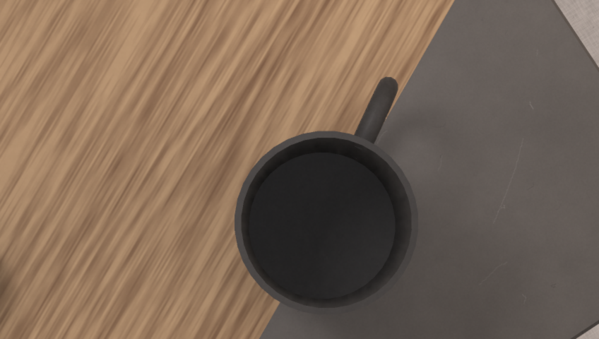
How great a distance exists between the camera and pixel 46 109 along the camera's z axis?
72.8 centimetres

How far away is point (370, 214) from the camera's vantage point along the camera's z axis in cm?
72.1

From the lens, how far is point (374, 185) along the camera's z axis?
2.368 ft

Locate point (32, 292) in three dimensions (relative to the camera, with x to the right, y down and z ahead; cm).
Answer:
(-14.0, 6.4, 72.2)

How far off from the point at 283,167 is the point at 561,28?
16.4cm

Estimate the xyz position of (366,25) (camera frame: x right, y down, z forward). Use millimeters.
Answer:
(35, -76, 730)

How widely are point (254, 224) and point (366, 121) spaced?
4.47 inches

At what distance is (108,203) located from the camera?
72.5 centimetres

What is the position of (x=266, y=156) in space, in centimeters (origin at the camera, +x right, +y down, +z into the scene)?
(-1.5, -0.6, 61.9)

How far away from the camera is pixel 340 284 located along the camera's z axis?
71.9cm

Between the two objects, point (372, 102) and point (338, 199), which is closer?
point (372, 102)

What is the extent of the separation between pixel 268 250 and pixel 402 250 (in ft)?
0.337

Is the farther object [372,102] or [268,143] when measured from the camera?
[268,143]

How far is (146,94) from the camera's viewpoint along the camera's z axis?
0.728 meters

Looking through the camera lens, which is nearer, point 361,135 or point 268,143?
point 361,135

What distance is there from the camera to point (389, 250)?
0.720 metres

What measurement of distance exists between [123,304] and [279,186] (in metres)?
0.102

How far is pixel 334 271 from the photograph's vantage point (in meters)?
0.719

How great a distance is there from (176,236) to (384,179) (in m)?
0.116

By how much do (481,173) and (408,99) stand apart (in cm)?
5.4

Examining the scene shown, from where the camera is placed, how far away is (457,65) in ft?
2.394
